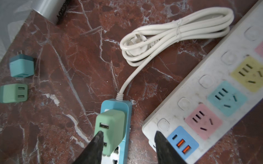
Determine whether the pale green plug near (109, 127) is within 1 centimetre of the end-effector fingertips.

No

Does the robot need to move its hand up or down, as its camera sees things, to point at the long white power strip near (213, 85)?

up

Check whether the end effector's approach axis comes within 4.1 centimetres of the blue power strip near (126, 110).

Yes

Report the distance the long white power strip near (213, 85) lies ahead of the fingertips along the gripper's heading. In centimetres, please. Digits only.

5.1

